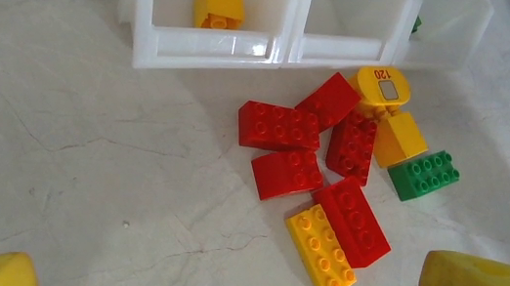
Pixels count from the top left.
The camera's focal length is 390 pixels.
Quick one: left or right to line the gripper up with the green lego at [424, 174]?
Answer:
Right
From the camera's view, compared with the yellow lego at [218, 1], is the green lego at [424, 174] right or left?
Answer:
Right
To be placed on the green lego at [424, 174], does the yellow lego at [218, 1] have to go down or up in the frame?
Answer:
Down
